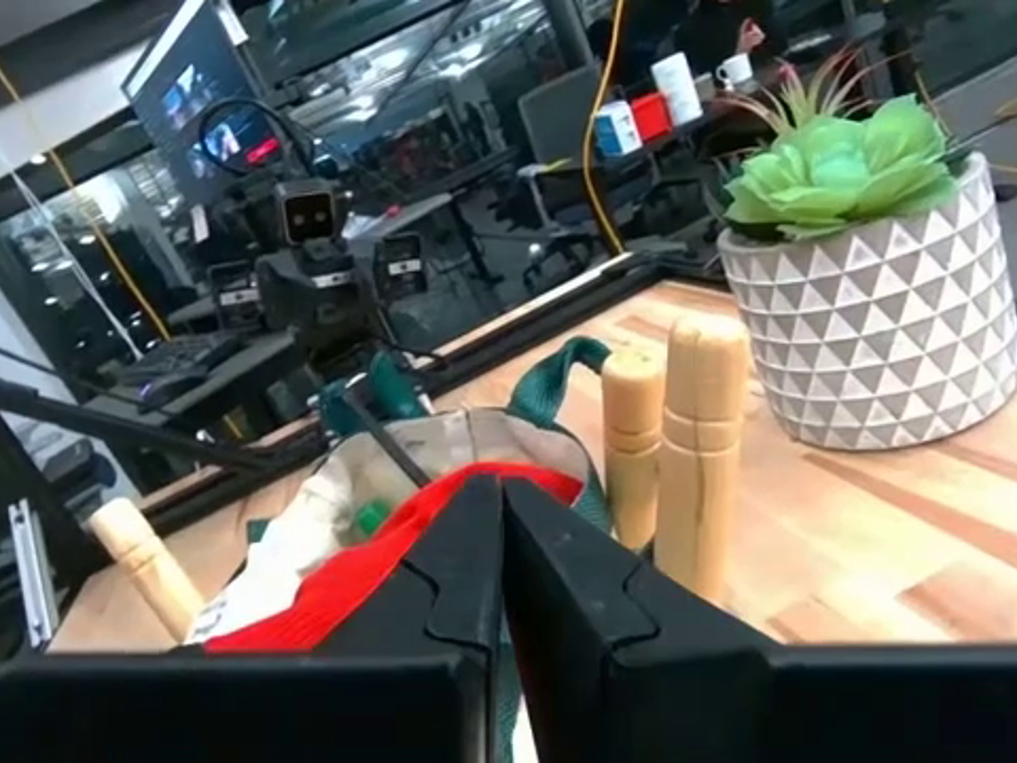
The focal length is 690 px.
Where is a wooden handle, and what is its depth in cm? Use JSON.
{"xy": [710, 342], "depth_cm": 13.8}
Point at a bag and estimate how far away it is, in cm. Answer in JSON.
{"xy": [475, 435], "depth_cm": 27.7}
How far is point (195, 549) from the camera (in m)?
0.66
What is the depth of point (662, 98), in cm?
240.4
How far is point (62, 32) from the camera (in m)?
3.32
